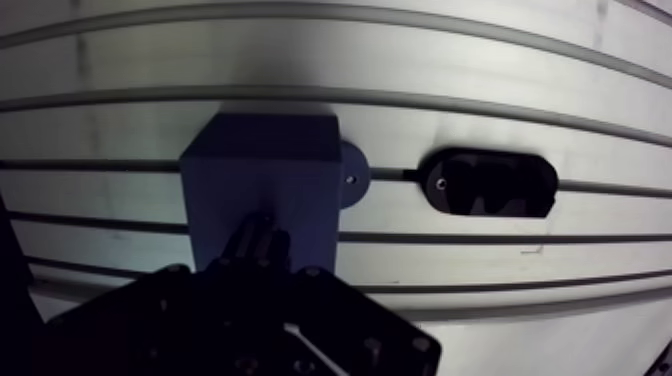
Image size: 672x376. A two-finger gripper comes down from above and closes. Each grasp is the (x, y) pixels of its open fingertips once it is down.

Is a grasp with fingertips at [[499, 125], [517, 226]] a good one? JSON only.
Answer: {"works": true}

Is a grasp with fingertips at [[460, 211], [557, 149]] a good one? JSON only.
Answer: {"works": false, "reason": "slips"}

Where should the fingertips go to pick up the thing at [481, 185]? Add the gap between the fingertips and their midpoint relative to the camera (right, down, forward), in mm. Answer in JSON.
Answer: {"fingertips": [[490, 228], [495, 124]], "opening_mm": 78, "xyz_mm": [108, -12, 240]}

